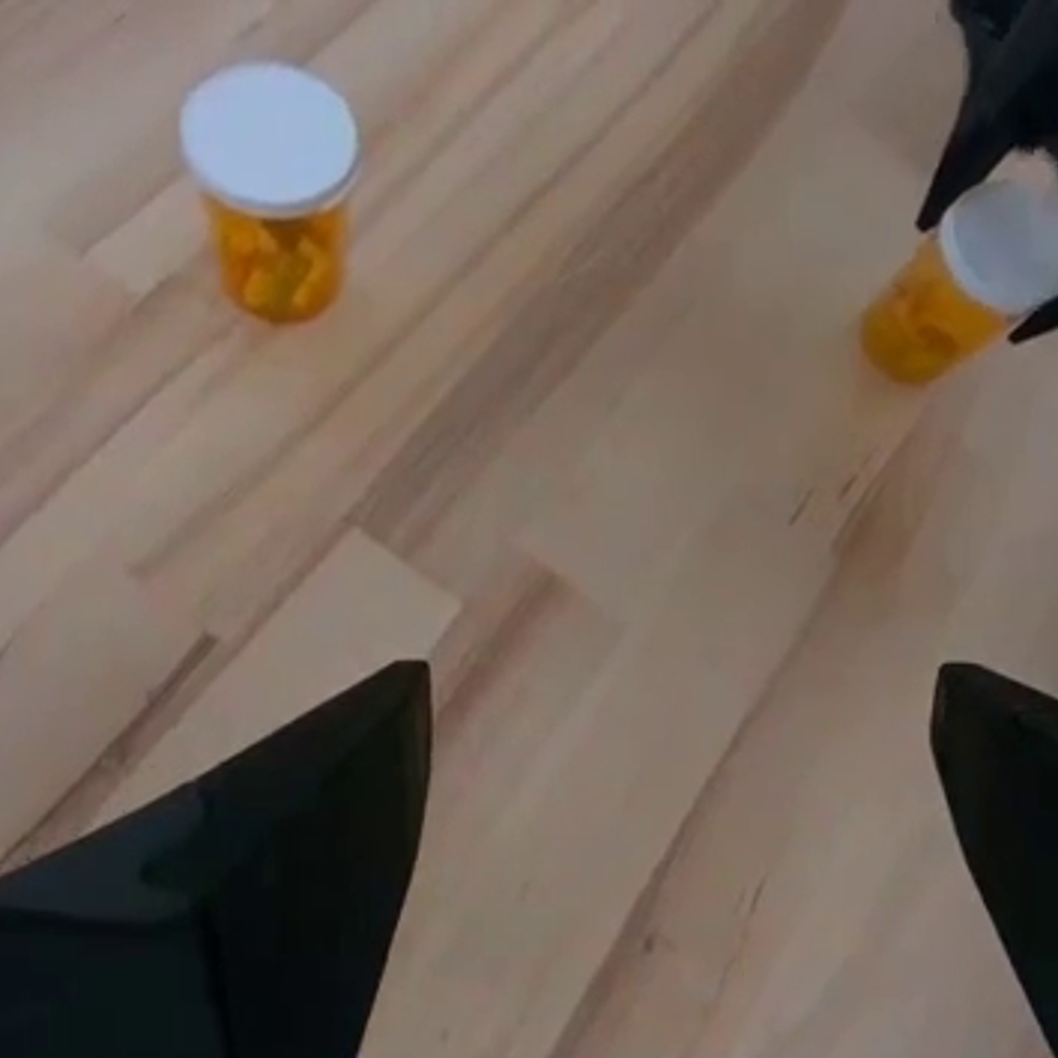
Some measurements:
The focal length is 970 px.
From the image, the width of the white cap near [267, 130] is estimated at 4.4 centimeters.
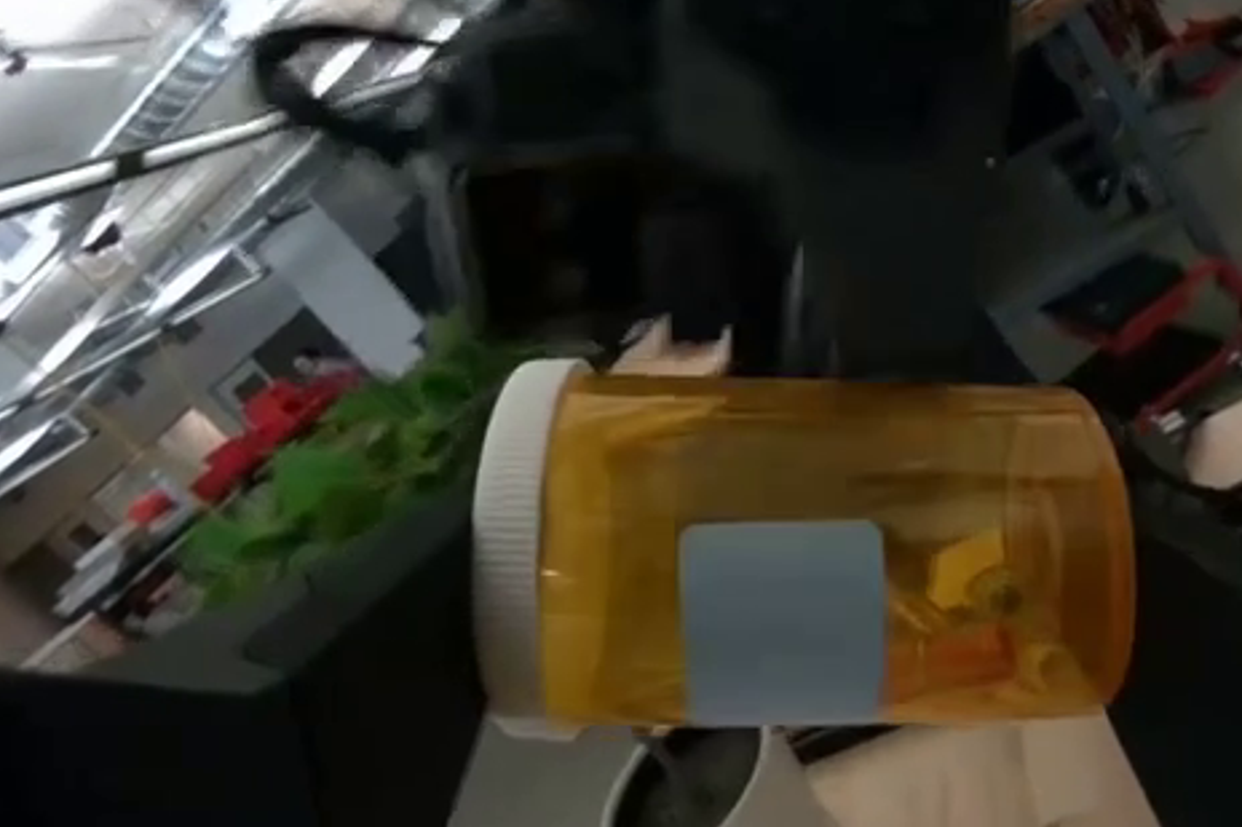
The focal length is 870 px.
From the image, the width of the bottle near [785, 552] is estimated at 3.7 centimeters.
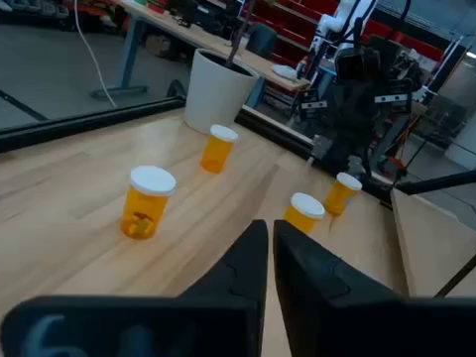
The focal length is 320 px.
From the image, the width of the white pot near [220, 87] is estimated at 10.7 centimeters.
